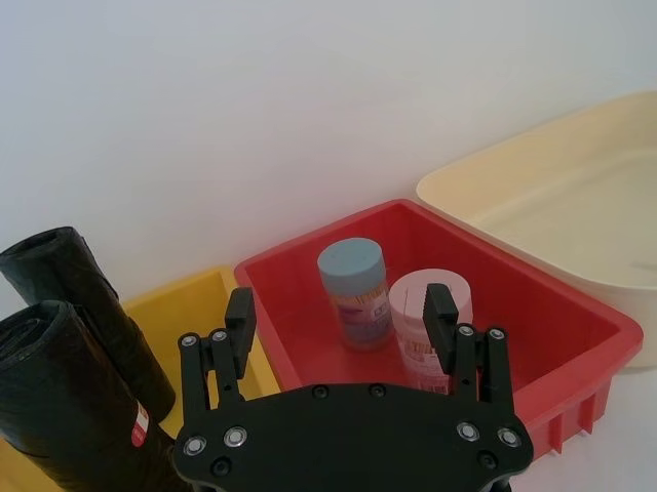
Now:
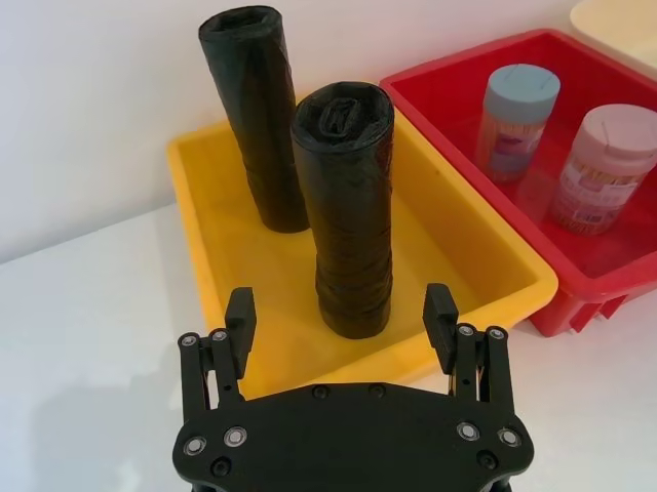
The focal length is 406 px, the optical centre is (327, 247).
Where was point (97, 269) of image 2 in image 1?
out of view
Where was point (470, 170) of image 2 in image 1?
[280, 352]
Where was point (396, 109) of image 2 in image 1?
hidden
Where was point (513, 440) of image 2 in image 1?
on the gripper
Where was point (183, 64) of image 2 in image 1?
hidden
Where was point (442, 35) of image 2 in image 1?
[306, 216]
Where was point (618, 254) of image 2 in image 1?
hidden
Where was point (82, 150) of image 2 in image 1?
out of view
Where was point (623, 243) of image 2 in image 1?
hidden
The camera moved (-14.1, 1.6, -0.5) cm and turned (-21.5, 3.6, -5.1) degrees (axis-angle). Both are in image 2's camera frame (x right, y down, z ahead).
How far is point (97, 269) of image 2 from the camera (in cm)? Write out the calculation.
In image 1: out of view, so can't triangulate
Estimated depth ≈ 34.0 cm
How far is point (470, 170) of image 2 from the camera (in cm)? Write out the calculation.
In image 1: (280, 352)
Lens distortion: small
With the camera's turn undone = (280, 352) rotated by (21.5, -3.6, 5.1) degrees = (253, 192)
Disparity in x = 253 - 470 = -217 px
Pixels from centre = 253 - 327 = -74 px
Depth = (focal length * move right - pixels from centre * move ahead) / disparity = (406 * (-14.1) - (-74) * (-0.5)) / (-217) = (-5724.6 - 37) / (-217) = -5761.6 / (-217) = 26.6 cm
